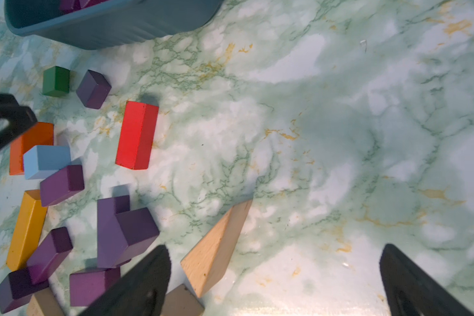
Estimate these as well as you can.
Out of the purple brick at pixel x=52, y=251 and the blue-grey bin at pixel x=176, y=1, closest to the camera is the blue-grey bin.
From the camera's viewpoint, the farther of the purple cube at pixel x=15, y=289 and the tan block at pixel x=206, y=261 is the purple cube.
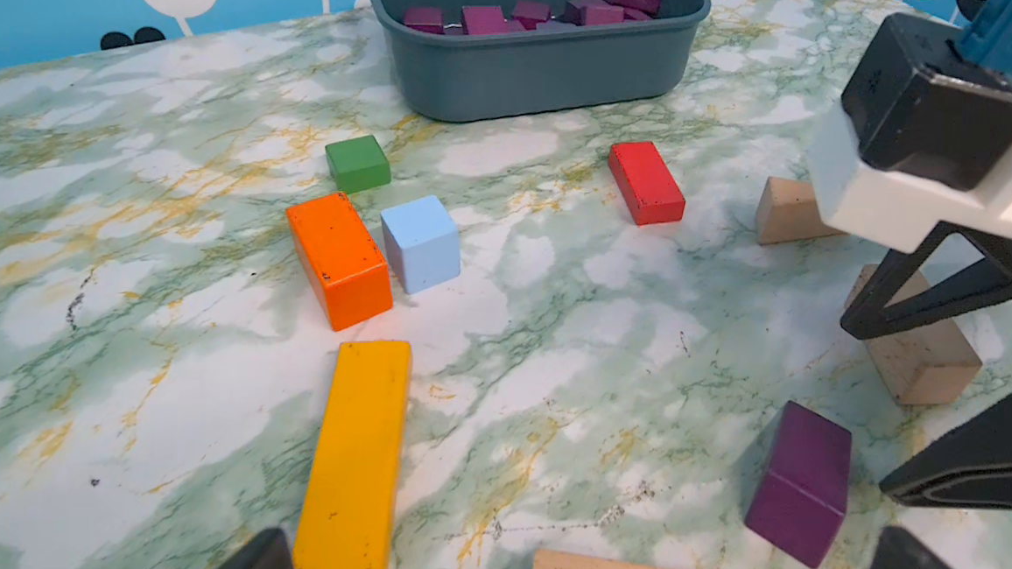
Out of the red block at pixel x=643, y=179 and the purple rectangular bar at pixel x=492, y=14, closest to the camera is the red block.
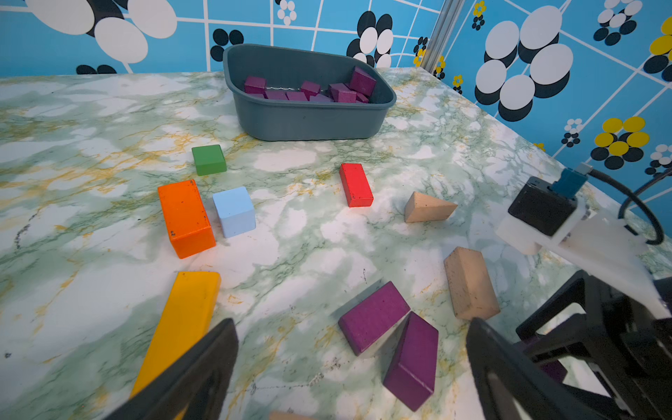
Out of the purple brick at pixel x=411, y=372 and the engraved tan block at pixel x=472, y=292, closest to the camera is the purple brick.
